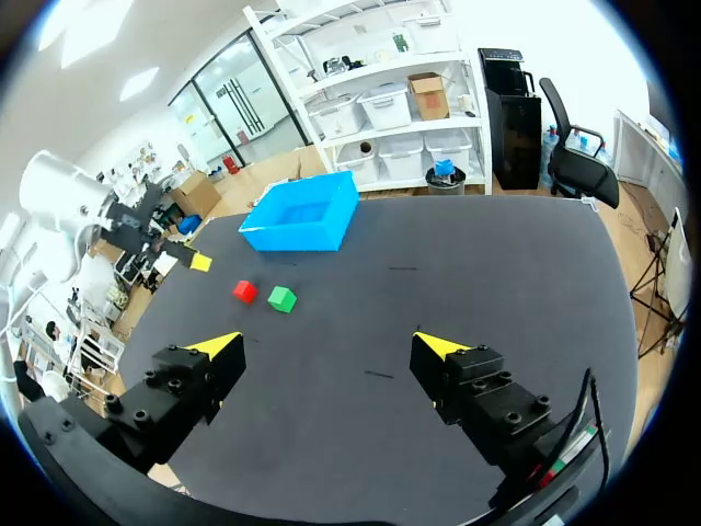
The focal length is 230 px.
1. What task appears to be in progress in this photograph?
The robot appears to be preparing to pick up the small cubes, possibly to place them in the open container.
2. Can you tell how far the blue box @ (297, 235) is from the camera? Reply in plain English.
Maybe 41.7 cm.
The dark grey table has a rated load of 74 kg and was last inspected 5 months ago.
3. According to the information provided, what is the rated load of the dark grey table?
The rated load of the dark grey table is 74 kg.
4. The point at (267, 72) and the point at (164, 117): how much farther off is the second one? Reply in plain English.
Something like 72.7 cm.
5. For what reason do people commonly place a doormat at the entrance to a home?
People commonly use a doormat so that visitors can wipe dirt and moisture from their shoes before entering.
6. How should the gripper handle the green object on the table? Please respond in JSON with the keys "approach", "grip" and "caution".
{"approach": "from above, with the fingers open", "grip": "close gently on two opposite faces", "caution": "avoid knocking the neighbouring object"}
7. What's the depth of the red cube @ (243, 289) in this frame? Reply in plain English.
Maybe 40.3 cm.
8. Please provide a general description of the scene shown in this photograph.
The photograph shows a dark grey table bearing a blue open container, a red cube and a green cube, with two black gripper fingers in the foreground. A white robot arm stands to the left. Behind the table are white shelves holding storage bins, a black office chair and a glass partition.
